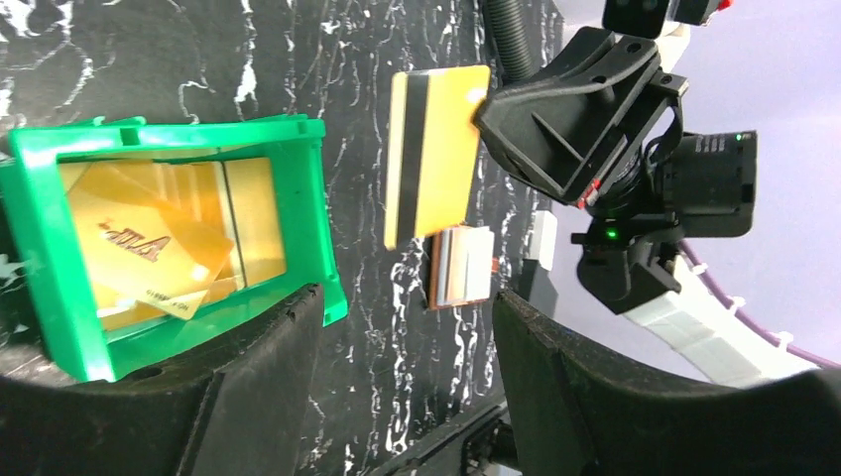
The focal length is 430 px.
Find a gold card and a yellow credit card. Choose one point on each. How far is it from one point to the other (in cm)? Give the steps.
Gold card: at (156, 253), depth ≈ 23.6 cm
Yellow credit card: at (436, 94), depth ≈ 18.9 cm
Difference across the image ≈ 16.9 cm
Depth difference = 23.6 − 18.9 = 4.7 cm
Straight-line distance = √(difference across the image² + depth difference²) = √(16.9² + 4.7²) = 17.5 cm
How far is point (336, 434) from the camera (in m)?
0.39
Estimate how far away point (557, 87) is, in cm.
22.5
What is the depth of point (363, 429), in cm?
42.3
